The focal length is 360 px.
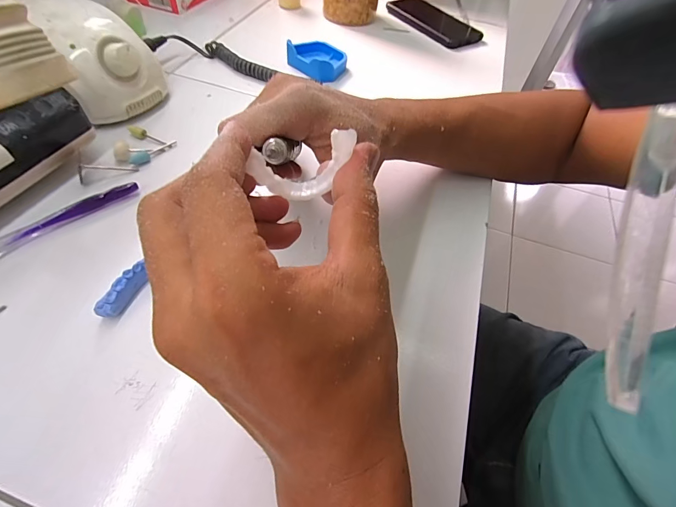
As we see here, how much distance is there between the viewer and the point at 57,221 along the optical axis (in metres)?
0.279

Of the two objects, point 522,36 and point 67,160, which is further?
point 522,36

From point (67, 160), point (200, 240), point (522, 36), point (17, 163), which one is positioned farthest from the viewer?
point (522, 36)

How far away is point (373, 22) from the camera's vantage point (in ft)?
1.920

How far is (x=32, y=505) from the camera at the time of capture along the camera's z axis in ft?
0.581

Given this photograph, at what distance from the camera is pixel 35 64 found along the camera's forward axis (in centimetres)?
19.2

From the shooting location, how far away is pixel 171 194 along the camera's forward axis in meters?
0.140

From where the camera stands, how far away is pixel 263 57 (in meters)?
0.583

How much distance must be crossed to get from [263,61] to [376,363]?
1.946 ft

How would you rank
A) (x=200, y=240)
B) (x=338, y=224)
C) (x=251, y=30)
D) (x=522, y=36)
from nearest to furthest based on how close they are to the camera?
(x=200, y=240), (x=338, y=224), (x=251, y=30), (x=522, y=36)

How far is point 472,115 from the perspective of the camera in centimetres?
30.4

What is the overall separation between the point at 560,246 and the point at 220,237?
1615 millimetres

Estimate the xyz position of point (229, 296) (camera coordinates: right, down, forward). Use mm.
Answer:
(-32, 13, 105)

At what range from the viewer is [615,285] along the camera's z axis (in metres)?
1.433

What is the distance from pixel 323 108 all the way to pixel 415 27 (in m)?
0.471

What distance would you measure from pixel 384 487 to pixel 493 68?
593mm

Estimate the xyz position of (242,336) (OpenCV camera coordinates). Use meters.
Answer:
(-0.030, 0.026, 0.108)

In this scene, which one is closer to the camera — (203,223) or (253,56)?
(203,223)

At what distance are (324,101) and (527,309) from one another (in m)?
1.563

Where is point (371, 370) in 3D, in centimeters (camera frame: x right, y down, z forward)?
(1.2, 4.3, 13.1)

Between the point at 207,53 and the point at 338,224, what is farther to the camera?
the point at 207,53

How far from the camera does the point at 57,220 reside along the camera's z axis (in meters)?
0.279

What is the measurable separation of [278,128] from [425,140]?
0.134 meters
